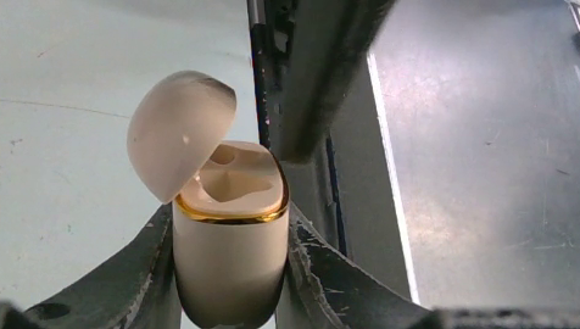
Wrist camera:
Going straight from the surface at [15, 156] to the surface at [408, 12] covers 430 millimetres.
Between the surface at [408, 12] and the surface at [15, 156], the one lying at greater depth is the surface at [408, 12].
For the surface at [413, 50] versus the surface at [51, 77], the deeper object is the surface at [413, 50].
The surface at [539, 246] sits 545 millimetres from the camera.
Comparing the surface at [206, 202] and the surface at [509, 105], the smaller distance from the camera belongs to the surface at [206, 202].
